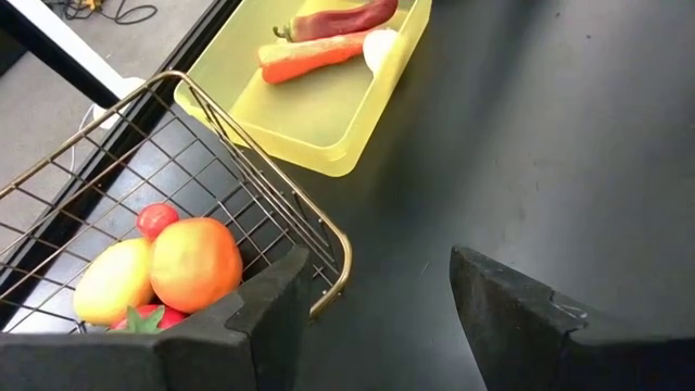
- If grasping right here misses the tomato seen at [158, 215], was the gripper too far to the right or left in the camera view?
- right
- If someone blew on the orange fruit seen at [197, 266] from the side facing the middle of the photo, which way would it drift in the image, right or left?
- left
